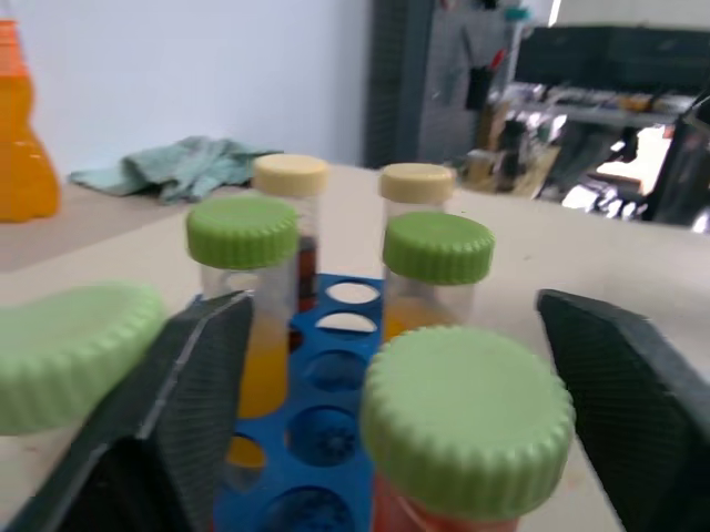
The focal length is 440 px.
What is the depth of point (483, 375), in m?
0.070
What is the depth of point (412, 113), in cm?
104.8
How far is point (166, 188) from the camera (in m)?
0.512
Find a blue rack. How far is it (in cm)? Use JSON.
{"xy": [312, 488], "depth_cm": 13.0}
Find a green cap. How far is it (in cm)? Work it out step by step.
Location: (467, 416)
Endpoints: (362, 407), (570, 440)
Apparent span = sqrt((570 - 362)^2 + (440 - 407)^2) = 211 px
Physical span: about 3.0 cm
Distance from the camera = focal length * physical span / apparent span = 440 * 3.0 / 211 = 6.3 cm
